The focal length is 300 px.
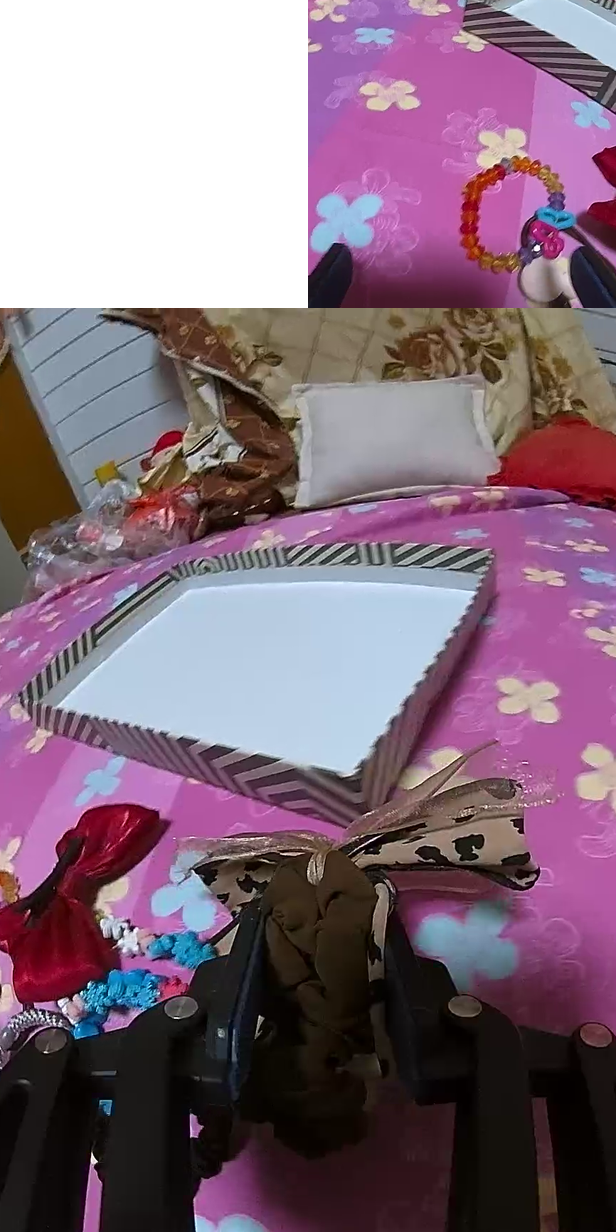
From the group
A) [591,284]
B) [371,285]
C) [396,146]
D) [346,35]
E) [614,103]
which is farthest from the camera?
[346,35]

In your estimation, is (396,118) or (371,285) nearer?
(371,285)

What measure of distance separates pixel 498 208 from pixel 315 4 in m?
0.290

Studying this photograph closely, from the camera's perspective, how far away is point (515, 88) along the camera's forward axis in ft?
0.777

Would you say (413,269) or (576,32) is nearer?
(413,269)

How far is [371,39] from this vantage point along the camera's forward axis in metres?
0.257

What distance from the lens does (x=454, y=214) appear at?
0.160 metres

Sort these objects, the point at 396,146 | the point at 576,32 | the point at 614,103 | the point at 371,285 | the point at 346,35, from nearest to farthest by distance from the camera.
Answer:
the point at 371,285, the point at 396,146, the point at 614,103, the point at 346,35, the point at 576,32

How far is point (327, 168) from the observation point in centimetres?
16.6

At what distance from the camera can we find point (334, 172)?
0.541 feet

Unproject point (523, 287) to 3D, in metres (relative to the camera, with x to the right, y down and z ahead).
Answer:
(0.030, 0.064, 0.133)

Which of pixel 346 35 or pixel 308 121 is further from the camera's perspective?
pixel 346 35

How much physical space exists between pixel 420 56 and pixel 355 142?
0.347 feet

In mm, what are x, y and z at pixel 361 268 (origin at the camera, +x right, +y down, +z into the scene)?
(-49, 55, 133)

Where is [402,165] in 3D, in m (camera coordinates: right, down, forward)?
(-0.035, 0.007, 0.175)

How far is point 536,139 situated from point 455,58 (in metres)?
0.104

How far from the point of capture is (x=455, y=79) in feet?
0.764

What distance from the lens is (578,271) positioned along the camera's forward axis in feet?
0.321

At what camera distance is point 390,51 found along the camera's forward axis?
0.247 m

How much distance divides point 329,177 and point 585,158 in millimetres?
168

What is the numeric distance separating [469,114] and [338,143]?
90mm

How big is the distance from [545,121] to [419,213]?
117 millimetres

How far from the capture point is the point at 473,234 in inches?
6.01
